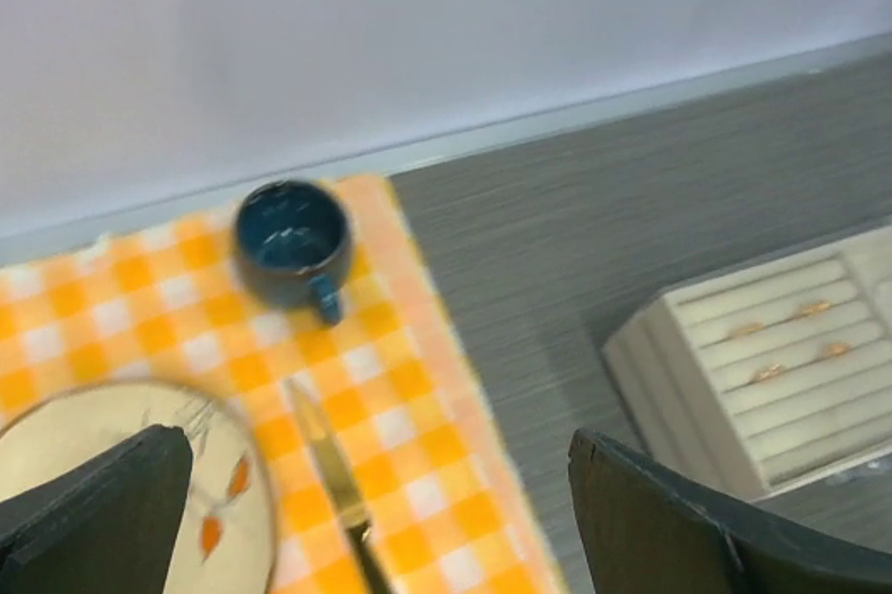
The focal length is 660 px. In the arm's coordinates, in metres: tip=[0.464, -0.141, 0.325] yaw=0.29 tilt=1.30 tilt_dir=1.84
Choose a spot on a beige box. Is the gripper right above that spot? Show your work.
Beige box: pixel (768, 375)
Going straight down, the gripper lands at: (350, 581)
Error right in the image ≈ 0.253 m
Error up in the image ≈ 0.110 m
Image right, in the arm's axes = (cos(yaw), sin(yaw)) = (cos(0.29), sin(0.29)) = (0.958, 0.286)
Image up, in the arm's axes = (-sin(yaw), cos(yaw)) = (-0.286, 0.958)
Move = error right × image right + error up × image up = 0.253 × (0.958, 0.286) + 0.110 × (-0.286, 0.958) = (0.211, 0.178) m
Target = tip + move = (0.464, -0.141) + (0.211, 0.178) = (0.675, 0.037) m
Length of the move = √(0.211² + 0.178²) = 0.276 m
Lined up (within 0.02 m)? 0.276 ≥ 0.02, so no
